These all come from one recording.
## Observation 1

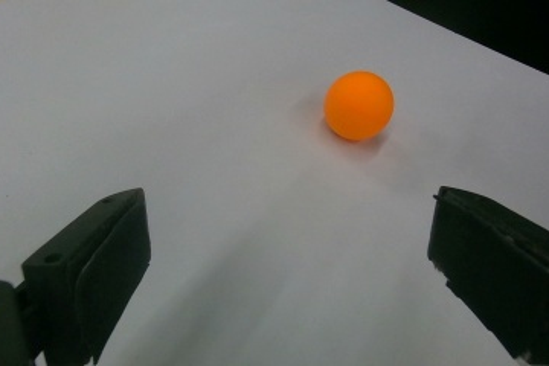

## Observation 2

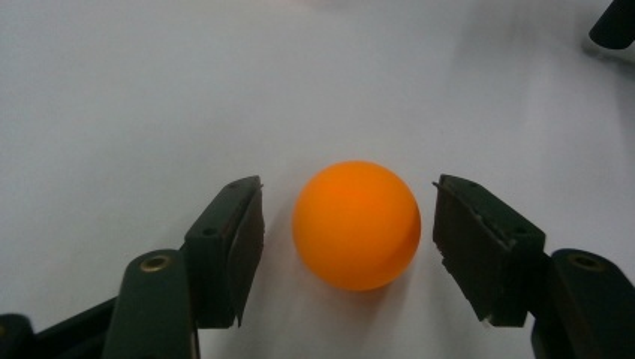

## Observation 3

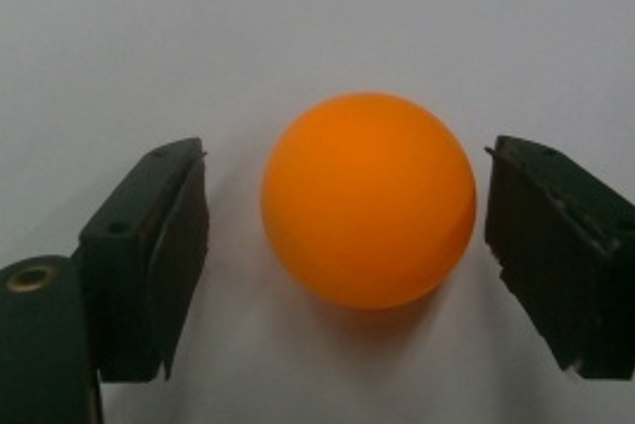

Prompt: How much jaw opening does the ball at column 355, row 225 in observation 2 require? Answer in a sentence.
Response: I'd put it at 3.8 centimetres.

